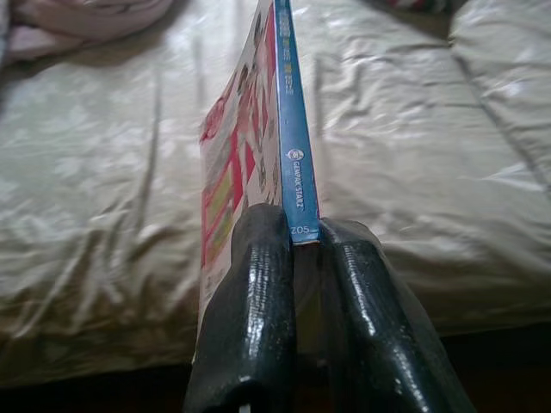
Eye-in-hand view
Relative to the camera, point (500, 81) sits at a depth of 60.9 cm.
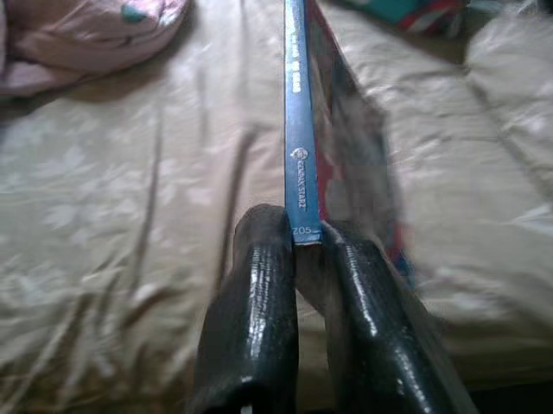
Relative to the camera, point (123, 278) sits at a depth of 37.6 cm.
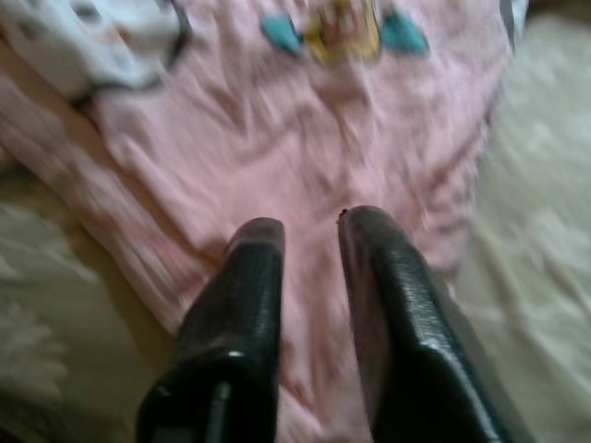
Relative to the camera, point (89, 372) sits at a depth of 20.1 cm.
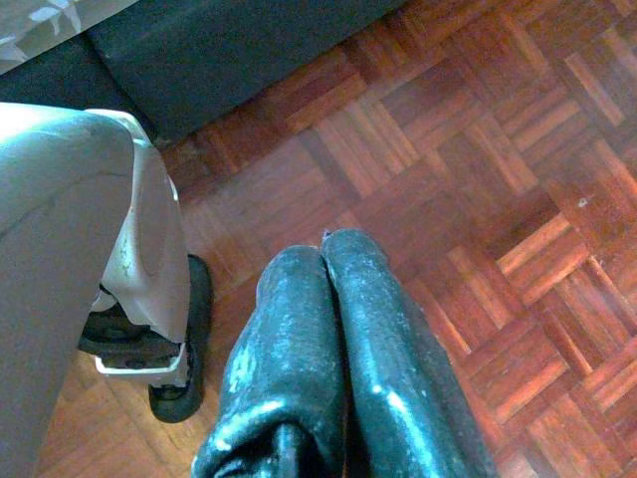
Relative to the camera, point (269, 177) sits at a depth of 62.7 cm.
